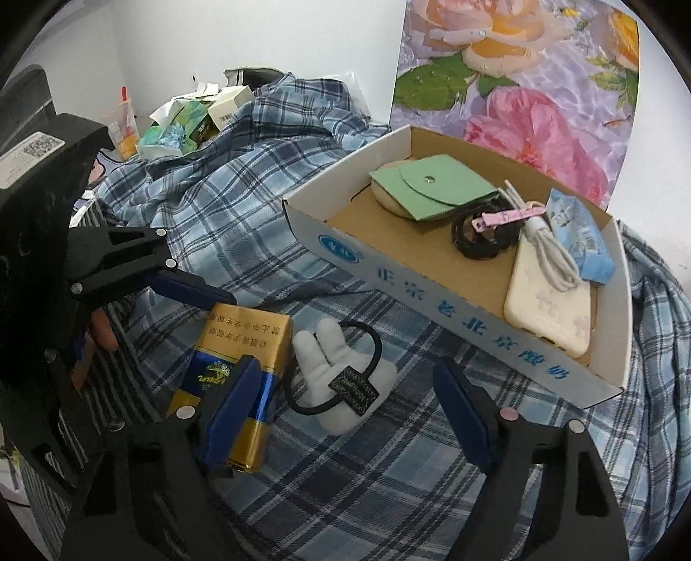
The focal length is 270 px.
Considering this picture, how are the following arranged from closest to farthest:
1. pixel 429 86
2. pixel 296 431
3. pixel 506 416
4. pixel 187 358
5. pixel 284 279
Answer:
pixel 506 416 < pixel 296 431 < pixel 187 358 < pixel 284 279 < pixel 429 86

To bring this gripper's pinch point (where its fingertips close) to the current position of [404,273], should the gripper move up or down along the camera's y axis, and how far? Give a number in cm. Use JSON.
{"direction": "up", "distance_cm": 4.4}

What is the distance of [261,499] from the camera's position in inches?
3.80

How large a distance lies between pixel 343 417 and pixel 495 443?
0.211ft

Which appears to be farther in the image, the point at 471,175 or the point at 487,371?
the point at 471,175

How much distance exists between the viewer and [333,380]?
0.112m

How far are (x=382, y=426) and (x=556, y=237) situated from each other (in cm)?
19.4

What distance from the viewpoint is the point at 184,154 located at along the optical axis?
312 millimetres

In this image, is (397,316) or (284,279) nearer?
(397,316)

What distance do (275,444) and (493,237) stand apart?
18.5cm

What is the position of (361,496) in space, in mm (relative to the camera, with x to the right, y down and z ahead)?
(8, 98, 97)

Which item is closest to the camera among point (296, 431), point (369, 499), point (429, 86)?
point (369, 499)

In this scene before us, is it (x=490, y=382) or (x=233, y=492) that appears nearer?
(x=233, y=492)

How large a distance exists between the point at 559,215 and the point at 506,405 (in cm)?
16.1

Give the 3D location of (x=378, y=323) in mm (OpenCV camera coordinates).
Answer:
(20, 20, 157)

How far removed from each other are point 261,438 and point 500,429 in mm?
101

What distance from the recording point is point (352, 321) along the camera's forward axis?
0.146 meters

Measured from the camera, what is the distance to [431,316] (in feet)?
0.486

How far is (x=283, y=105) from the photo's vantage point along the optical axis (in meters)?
0.300

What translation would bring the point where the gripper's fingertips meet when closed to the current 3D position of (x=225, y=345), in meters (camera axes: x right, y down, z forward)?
(-0.065, -0.006, 0.001)

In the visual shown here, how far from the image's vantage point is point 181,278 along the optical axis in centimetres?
13.5

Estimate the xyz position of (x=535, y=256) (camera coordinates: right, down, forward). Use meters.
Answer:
(0.142, -0.024, 0.161)

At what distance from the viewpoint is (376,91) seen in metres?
0.353

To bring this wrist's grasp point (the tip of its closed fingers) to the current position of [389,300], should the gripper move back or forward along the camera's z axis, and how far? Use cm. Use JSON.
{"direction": "forward", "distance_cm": 3.7}

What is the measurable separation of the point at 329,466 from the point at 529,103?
353mm

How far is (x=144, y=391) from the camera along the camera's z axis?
0.121 metres

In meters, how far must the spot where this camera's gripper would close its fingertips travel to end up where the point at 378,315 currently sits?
0.042
